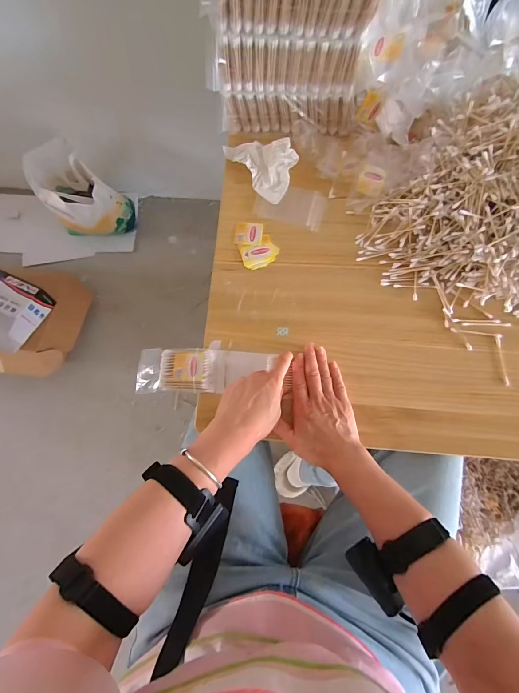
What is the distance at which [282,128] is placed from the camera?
58.2 centimetres

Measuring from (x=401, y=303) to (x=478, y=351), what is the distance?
0.136m

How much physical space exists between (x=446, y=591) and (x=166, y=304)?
1.085 meters

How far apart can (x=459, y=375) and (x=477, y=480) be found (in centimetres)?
59.5

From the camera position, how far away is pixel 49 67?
196.2cm

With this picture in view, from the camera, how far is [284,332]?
1.628 feet

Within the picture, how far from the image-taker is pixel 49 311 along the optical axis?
1.103m

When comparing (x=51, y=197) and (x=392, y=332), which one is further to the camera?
(x=51, y=197)

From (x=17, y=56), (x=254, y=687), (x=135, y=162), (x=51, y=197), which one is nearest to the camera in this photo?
(x=254, y=687)

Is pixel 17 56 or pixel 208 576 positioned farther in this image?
pixel 17 56

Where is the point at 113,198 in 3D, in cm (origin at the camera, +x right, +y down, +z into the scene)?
(-49.4, -50.0, 107.4)

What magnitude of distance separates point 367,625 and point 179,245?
1171 mm

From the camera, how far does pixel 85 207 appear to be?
3.381 ft

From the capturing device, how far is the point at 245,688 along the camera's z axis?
198mm

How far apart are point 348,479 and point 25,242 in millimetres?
1691

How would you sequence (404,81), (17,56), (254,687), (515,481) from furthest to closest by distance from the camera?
(17,56) → (515,481) → (404,81) → (254,687)

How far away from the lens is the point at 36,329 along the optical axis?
107.2cm

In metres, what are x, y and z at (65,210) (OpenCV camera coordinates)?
(-0.624, -0.436, 1.023)

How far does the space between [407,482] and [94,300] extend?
1148 millimetres

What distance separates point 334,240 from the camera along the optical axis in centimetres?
53.3

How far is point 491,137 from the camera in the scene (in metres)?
0.464

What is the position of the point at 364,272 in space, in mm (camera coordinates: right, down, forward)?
(171, -120, 518)

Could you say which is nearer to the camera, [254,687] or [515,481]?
[254,687]
